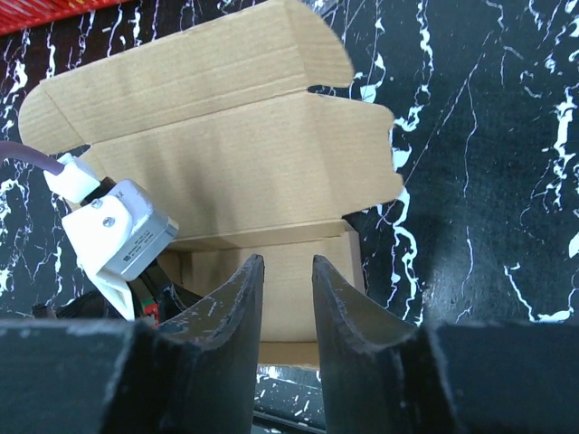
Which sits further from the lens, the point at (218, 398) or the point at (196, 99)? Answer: The point at (196, 99).
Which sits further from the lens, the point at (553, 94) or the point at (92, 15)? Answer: The point at (92, 15).
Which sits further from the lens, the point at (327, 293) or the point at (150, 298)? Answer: The point at (150, 298).
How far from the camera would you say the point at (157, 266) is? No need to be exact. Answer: 9 in.
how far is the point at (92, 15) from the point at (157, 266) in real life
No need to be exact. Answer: 14 in.
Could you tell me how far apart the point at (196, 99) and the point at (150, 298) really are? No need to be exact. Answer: 5 in.
